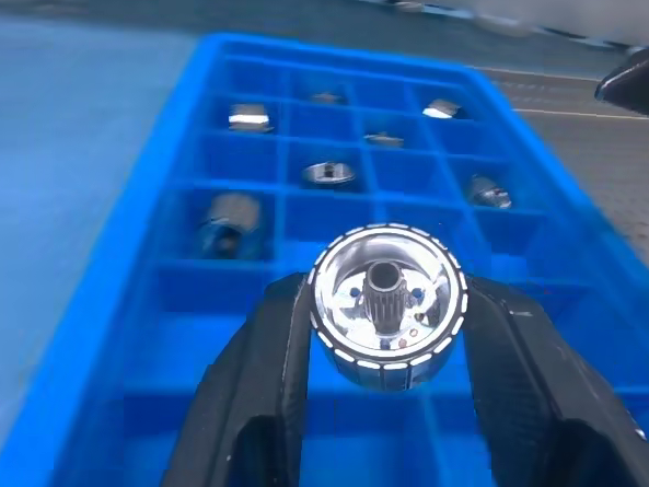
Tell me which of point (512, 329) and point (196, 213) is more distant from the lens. point (196, 213)
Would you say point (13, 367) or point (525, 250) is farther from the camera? point (525, 250)
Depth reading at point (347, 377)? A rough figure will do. 0.10 m
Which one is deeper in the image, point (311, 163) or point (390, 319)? point (311, 163)
